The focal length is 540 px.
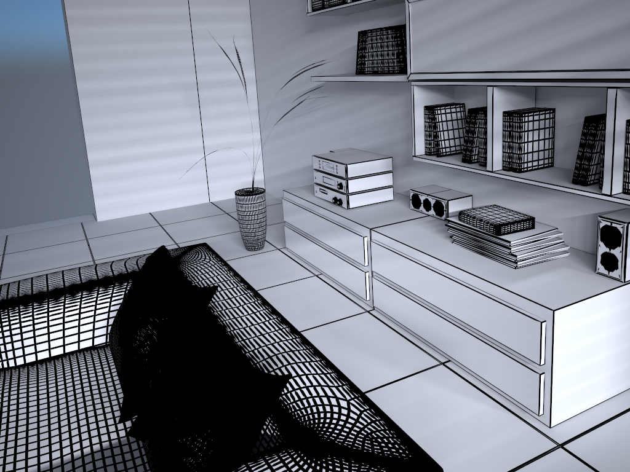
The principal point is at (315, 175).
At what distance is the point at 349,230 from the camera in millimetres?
2975

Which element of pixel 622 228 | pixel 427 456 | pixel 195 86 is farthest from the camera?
pixel 195 86

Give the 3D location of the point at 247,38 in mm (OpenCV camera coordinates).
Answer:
(-673, -1361, 5367)

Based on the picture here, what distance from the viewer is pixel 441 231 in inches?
106

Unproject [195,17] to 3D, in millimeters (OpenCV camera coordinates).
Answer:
(-1123, -1494, 5114)

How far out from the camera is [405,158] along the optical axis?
3.39m

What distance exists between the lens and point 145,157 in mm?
5105

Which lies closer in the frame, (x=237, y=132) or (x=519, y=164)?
(x=519, y=164)

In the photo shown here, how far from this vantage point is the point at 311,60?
170 inches

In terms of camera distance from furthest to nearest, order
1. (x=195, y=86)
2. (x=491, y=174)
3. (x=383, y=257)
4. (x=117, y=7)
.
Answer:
1. (x=195, y=86)
2. (x=117, y=7)
3. (x=383, y=257)
4. (x=491, y=174)

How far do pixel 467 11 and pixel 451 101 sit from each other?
65cm

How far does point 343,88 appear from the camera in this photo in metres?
3.94

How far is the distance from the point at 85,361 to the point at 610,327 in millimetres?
1927

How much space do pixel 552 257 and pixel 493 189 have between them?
0.58 metres

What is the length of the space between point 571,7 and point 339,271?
187 cm

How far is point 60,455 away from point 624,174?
1.97 metres

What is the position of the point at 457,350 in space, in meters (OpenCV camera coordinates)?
(0.60, 0.74, 2.28)

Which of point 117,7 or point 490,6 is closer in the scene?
point 490,6

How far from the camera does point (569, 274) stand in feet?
6.89

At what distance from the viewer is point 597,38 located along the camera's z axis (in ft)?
5.93

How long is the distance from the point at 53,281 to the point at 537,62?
202cm

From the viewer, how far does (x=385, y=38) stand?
9.89 feet

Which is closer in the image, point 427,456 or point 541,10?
point 427,456
